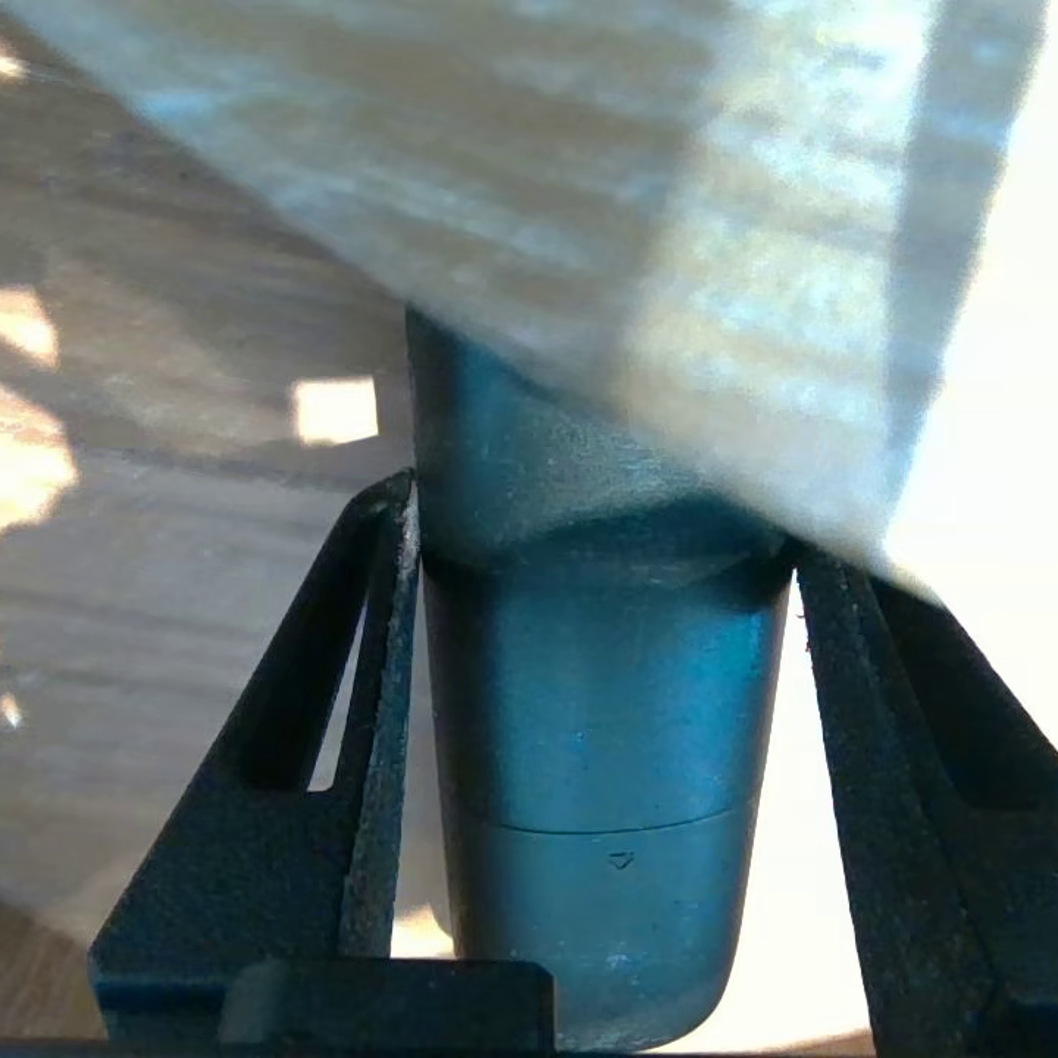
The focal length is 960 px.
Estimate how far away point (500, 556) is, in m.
0.122
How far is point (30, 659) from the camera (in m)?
0.150
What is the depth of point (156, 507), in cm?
14.2
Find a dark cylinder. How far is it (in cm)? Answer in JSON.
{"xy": [601, 575], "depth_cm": 12.0}
